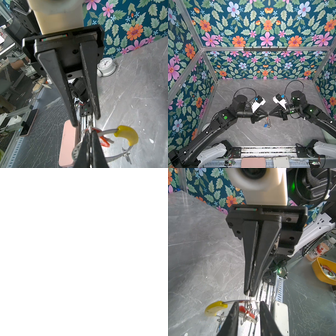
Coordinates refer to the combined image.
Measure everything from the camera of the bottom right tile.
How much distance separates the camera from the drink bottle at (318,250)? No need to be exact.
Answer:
~0.66 meters.
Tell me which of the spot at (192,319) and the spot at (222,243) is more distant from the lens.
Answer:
The spot at (222,243).
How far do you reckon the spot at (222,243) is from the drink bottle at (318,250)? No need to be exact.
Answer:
~0.64 meters.
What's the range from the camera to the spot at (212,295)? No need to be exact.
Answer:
~0.36 meters.
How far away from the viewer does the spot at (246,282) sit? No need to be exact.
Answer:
~0.10 meters.
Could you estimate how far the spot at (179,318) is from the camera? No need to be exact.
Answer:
~0.28 meters.
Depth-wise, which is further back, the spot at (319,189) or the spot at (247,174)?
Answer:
The spot at (319,189).
